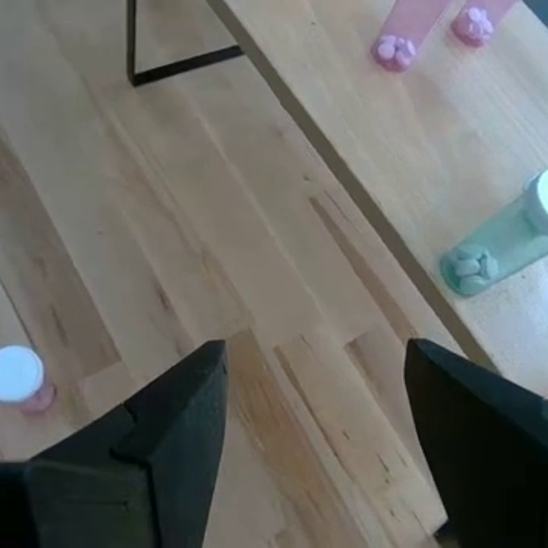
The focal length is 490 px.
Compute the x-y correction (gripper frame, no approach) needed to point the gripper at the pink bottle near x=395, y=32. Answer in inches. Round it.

2 in to the right, then 3 in up

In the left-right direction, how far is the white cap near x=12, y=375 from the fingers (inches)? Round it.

5 in to the left

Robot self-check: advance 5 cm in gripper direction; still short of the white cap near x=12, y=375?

yes

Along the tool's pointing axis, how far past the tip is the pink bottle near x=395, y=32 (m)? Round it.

0.19 m

